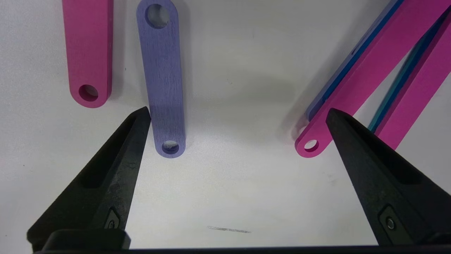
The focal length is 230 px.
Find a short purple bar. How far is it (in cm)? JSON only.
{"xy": [162, 78], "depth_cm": 11.3}
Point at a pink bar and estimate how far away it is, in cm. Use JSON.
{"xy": [88, 52], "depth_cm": 10.3}
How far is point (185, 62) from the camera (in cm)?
11.7
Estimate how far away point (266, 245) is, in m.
0.210
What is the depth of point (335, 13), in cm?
11.4
